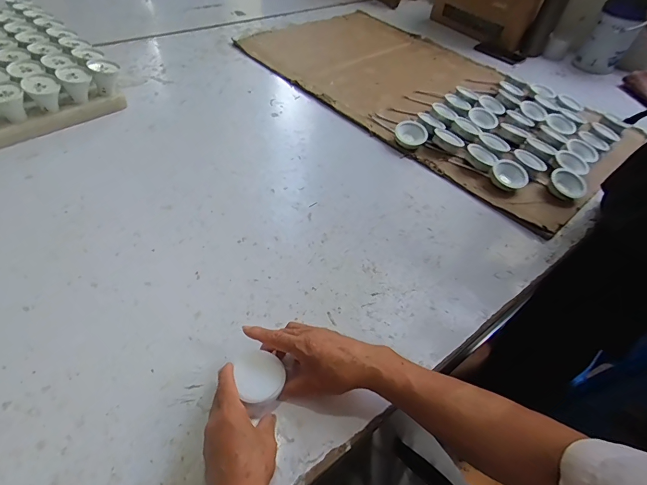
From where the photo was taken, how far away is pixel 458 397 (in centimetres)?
40.9

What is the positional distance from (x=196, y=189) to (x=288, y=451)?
475 mm

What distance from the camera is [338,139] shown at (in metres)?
0.824

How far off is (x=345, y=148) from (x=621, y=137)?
28.45 inches

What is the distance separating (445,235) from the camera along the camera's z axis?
68.7 cm

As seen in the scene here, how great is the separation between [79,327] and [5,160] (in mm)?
425

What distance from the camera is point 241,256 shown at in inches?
23.65

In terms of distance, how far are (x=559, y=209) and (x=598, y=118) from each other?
414 mm

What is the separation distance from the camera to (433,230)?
694 millimetres

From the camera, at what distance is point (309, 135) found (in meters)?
0.827

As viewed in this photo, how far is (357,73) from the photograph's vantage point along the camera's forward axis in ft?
3.569

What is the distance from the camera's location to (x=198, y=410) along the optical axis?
43.4 centimetres

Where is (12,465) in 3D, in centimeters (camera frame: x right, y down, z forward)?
(-33.1, 23.7, 36.8)

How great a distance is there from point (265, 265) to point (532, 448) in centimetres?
40.2

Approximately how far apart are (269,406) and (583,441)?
322 mm

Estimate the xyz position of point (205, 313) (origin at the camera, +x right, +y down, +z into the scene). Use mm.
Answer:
(-171, 102, 520)

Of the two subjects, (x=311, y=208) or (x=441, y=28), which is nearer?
(x=311, y=208)

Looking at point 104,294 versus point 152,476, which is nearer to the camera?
point 152,476

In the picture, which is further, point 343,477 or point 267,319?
point 343,477

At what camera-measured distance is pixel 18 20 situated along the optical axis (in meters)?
0.858

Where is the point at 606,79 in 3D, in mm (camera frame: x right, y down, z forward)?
(898, -520, 1250)

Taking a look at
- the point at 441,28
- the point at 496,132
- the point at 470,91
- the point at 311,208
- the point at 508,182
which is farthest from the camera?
the point at 441,28

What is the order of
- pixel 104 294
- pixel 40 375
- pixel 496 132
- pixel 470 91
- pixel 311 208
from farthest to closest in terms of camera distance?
pixel 470 91
pixel 496 132
pixel 311 208
pixel 104 294
pixel 40 375
